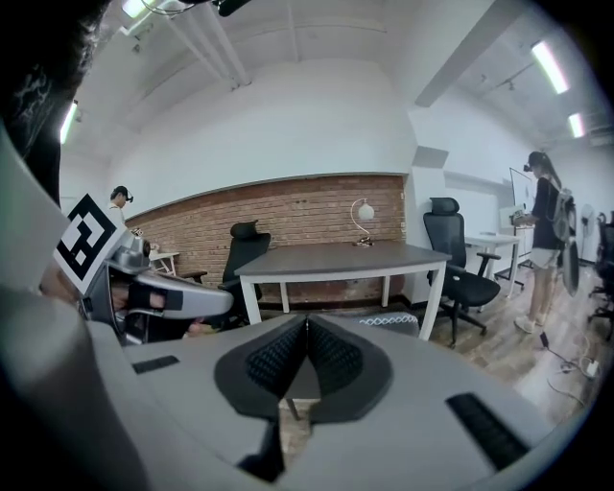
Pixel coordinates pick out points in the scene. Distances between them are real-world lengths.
| Distance (the point at (305, 208), the point at (393, 226)) | 0.91 m |
| camera range to the point at (364, 130) | 1.11 m |
| the point at (393, 226) observed depth | 1.33 m |
| the point at (185, 169) distance to camera | 1.30 m |
| the point at (305, 208) depth from viewpoint | 1.38 m |
